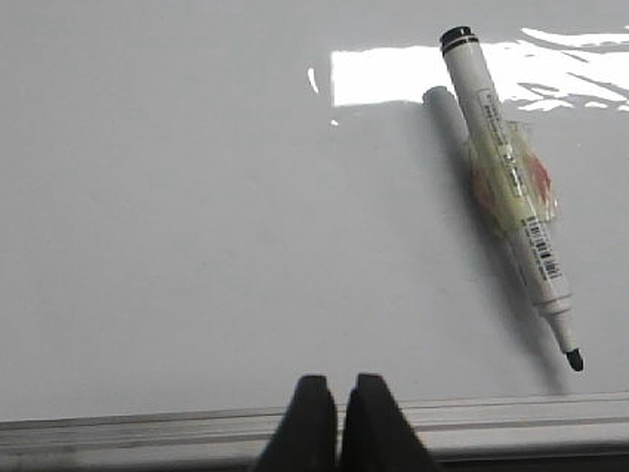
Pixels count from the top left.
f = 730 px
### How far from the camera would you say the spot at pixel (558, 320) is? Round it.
27 cm

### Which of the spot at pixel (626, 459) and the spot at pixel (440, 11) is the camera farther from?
the spot at pixel (440, 11)

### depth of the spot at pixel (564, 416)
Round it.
27 cm

